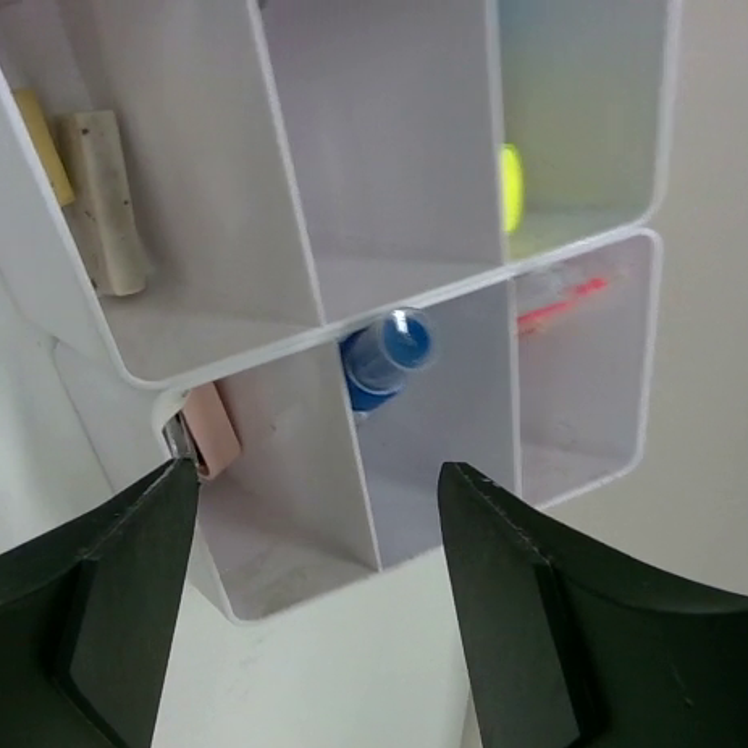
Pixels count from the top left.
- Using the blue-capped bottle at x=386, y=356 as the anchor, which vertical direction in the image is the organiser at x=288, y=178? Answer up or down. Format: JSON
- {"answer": "up"}
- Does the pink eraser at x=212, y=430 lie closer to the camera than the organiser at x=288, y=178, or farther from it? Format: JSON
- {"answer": "farther"}
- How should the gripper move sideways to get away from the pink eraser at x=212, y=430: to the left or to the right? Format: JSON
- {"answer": "right"}
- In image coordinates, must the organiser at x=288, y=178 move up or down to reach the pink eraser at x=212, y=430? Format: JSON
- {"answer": "down"}
